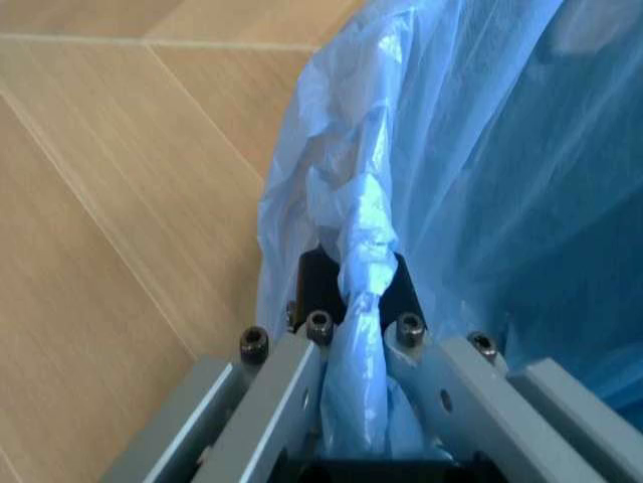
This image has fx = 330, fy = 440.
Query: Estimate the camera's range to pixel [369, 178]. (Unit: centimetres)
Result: roughly 10.7 cm
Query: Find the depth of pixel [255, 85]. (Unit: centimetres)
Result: roughly 36.9 cm
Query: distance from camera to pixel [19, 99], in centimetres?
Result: roughly 32.8 cm
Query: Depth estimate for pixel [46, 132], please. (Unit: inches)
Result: roughly 12.6 in
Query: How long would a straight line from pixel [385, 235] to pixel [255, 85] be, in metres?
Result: roughly 0.310 m
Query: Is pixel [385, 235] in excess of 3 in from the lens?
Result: yes
